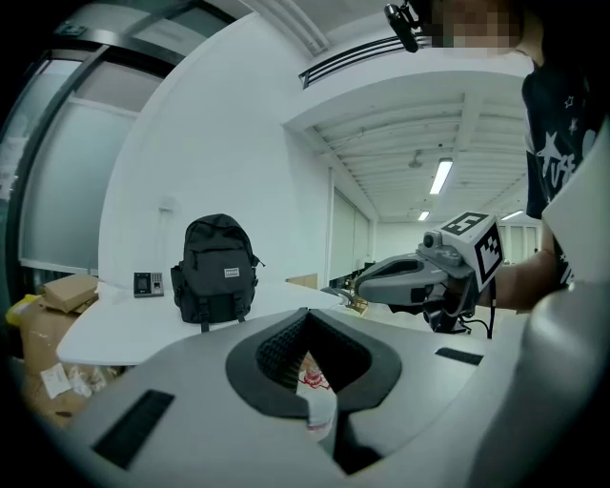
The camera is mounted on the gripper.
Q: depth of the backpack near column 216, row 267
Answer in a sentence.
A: The range from the camera to the backpack near column 216, row 267 is 44.5 centimetres.
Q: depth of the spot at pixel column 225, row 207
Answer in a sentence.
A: The range from the camera to the spot at pixel column 225, row 207 is 96.3 centimetres.
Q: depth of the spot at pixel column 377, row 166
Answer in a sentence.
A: The range from the camera to the spot at pixel column 377, row 166 is 234.2 centimetres.
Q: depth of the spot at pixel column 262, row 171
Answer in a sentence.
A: The range from the camera to the spot at pixel column 262, row 171 is 120.7 centimetres.
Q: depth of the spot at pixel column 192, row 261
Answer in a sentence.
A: The range from the camera to the spot at pixel column 192, row 261 is 39.0 centimetres.
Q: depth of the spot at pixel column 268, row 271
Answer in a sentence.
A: The range from the camera to the spot at pixel column 268, row 271 is 130.8 centimetres.
